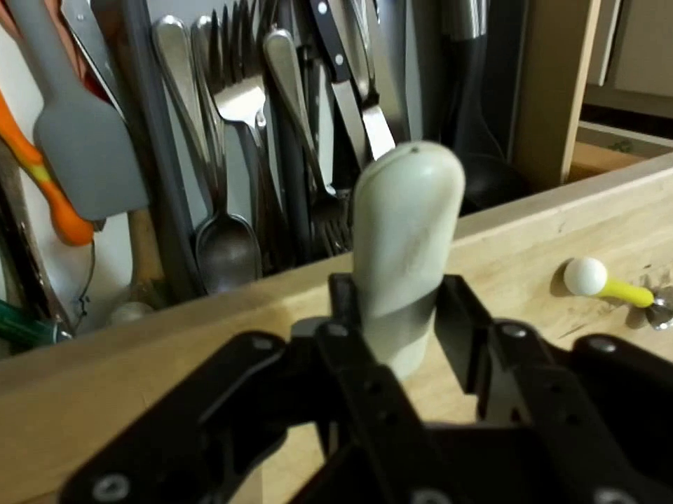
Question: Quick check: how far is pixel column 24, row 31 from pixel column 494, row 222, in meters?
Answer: about 0.311 meters

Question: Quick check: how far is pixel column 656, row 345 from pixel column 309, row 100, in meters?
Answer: about 0.411 meters

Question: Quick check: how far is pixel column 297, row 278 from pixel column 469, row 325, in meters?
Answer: about 0.143 meters

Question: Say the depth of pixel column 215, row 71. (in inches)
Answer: about 14.4 inches

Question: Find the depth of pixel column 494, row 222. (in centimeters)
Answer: about 32.9 centimeters

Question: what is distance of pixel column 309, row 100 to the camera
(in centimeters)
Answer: about 41.3 centimeters

